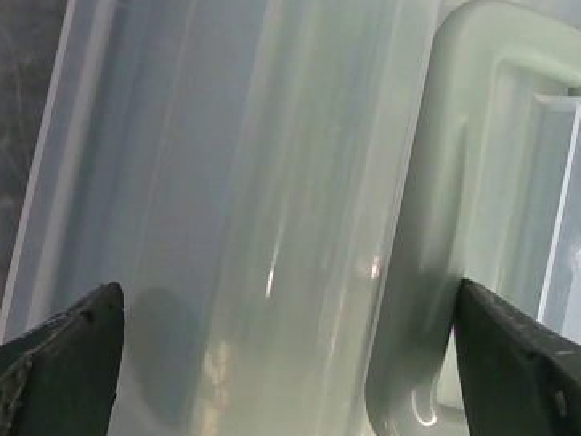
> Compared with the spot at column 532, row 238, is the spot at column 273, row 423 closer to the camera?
yes
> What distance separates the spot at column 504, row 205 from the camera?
About 0.160 m.
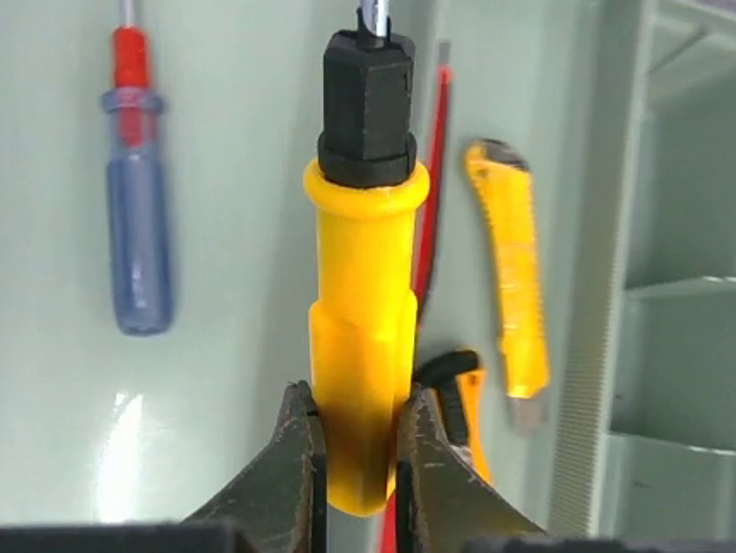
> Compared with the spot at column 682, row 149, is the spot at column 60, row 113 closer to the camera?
yes
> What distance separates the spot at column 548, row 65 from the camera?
About 0.353 m.
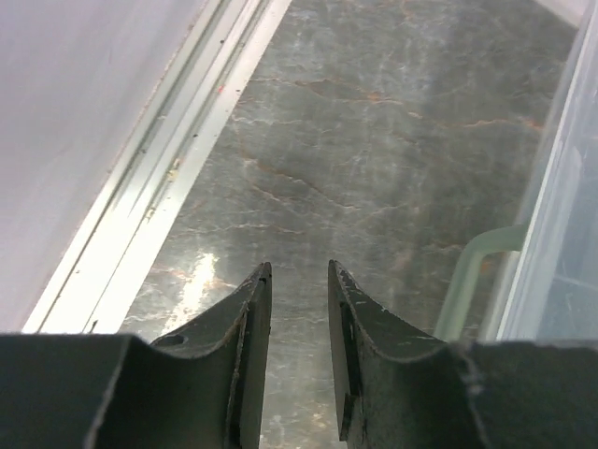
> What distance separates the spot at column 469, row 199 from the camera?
About 0.335 m.
